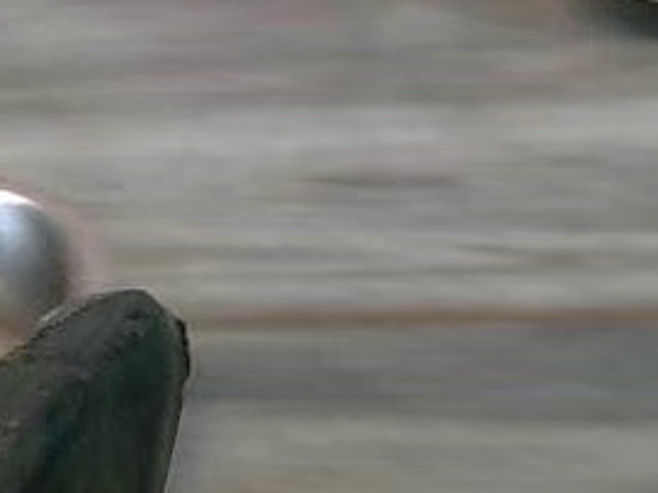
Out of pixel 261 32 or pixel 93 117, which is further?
pixel 261 32

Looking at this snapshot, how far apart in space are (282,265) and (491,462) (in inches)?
3.53

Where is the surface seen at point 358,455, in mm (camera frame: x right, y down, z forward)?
(6, 40, 189)

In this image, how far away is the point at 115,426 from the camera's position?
0.271ft

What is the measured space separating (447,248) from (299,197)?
0.053m

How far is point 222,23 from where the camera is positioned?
17.39 inches

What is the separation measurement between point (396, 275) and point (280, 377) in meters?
0.048

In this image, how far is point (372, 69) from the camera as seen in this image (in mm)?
377

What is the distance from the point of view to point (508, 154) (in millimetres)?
303

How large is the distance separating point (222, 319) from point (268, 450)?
0.163ft

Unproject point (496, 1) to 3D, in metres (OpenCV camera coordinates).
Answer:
(0.075, -0.110, 0.441)

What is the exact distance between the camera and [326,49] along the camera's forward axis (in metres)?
0.400

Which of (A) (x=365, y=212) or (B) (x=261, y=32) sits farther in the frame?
(B) (x=261, y=32)

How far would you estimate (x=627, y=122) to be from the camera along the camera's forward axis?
31.6 cm

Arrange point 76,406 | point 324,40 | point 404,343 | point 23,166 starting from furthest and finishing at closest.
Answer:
point 324,40 > point 23,166 > point 404,343 > point 76,406

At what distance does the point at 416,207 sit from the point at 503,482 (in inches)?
4.38

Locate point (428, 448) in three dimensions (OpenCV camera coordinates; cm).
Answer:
(1.9, 3.9, 18.9)

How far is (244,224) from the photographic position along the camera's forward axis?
276 mm

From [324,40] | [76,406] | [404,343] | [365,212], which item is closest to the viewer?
[76,406]

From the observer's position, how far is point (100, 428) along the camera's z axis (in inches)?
3.10

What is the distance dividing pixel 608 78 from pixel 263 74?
0.129m

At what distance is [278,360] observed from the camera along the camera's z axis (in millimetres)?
218

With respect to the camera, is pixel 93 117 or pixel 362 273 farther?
pixel 93 117
